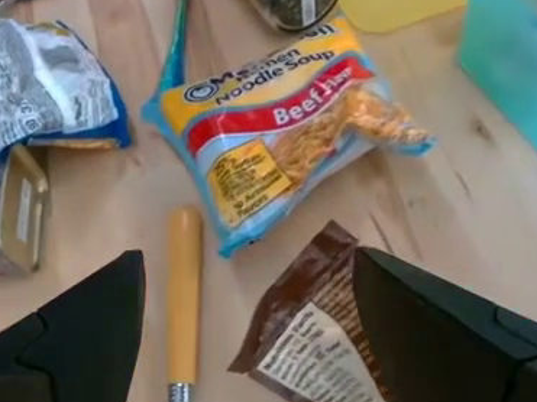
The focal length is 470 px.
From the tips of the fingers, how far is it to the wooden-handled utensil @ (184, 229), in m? About 0.157 metres.
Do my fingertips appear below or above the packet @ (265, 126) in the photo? Below.
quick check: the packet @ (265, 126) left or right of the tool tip Right.
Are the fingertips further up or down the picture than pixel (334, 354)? Up.
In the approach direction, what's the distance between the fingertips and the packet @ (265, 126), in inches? About 5.6 inches.
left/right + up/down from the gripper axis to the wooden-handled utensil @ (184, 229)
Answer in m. Left: 0.028 metres; down: 0.055 metres.
